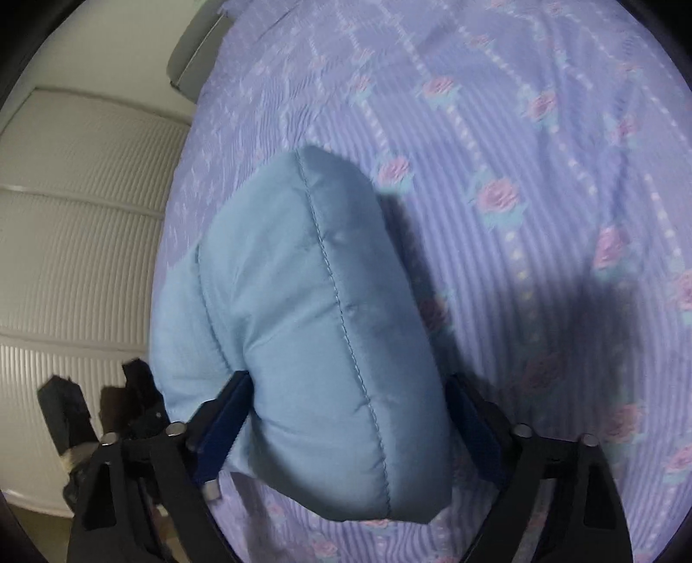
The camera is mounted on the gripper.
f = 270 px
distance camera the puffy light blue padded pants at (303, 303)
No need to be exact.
Its depth is about 3 in.

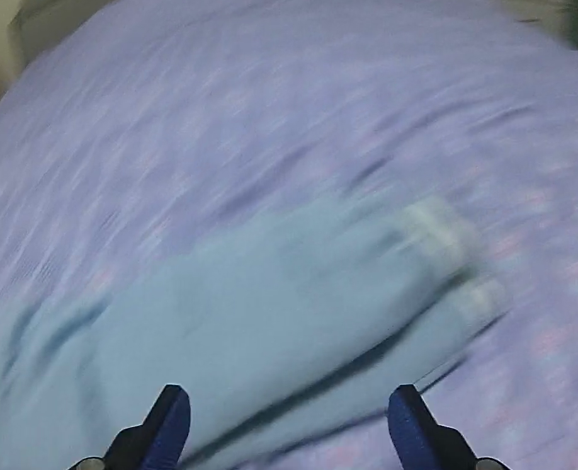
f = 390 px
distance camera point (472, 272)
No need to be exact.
Its depth is about 10 in.

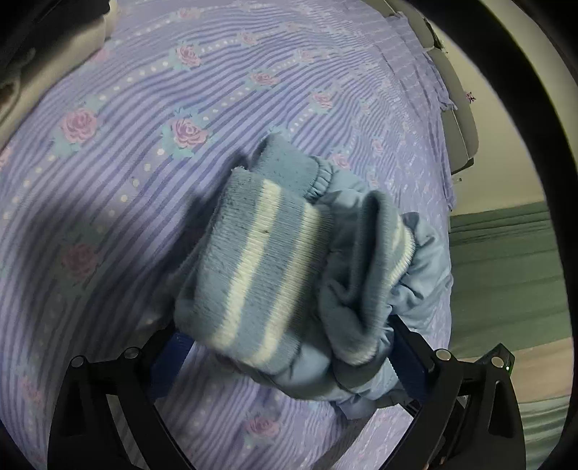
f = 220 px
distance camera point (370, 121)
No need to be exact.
Its depth is about 10 in.

